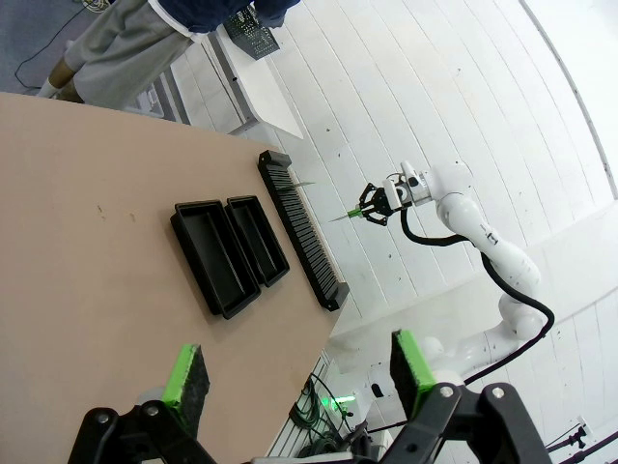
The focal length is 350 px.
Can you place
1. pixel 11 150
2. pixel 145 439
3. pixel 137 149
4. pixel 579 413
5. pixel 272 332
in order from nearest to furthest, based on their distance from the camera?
1. pixel 145 439
2. pixel 11 150
3. pixel 137 149
4. pixel 272 332
5. pixel 579 413

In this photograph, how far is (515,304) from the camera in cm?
84.5

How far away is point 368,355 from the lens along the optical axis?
2.16 meters

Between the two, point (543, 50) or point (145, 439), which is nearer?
point (145, 439)

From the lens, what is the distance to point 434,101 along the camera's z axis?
6.206ft

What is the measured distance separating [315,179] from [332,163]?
0.14m

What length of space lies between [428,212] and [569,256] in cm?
97.4

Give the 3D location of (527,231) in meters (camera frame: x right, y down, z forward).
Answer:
(1.316, -0.029, 1.810)

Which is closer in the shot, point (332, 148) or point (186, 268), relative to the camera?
point (186, 268)

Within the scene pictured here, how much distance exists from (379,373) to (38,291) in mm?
985

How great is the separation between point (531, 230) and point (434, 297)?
0.73 meters

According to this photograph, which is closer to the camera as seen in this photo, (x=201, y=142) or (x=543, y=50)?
(x=201, y=142)

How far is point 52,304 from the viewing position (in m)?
0.28

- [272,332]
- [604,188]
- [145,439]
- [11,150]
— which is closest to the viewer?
[145,439]

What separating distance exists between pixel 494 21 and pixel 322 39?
1.15m

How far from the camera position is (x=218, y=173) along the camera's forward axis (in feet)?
2.39

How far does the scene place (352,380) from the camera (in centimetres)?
104.1

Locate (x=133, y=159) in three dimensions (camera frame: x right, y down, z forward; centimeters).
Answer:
(-26.9, -11.9, 48.6)

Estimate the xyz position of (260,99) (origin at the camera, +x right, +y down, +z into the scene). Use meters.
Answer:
(-0.185, -0.532, 1.281)

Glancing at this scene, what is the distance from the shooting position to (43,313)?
0.27 m

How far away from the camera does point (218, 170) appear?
0.73m

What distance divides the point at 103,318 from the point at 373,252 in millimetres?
1880

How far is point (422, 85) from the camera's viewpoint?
189.9 cm
